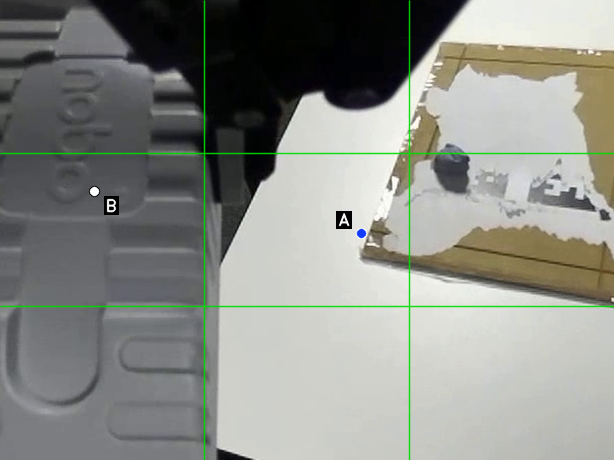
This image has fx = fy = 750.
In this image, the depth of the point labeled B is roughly 14 centimetres.
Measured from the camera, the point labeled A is 63 centimetres away.
